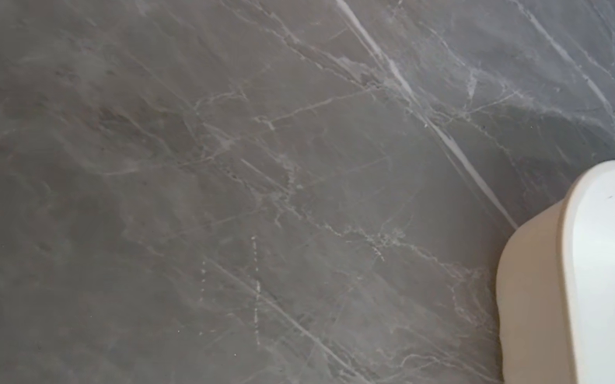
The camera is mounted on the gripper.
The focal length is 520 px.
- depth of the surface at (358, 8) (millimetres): 279
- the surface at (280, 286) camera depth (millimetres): 221
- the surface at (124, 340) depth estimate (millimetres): 200
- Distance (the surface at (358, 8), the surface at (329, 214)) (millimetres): 108
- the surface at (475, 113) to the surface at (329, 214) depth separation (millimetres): 46
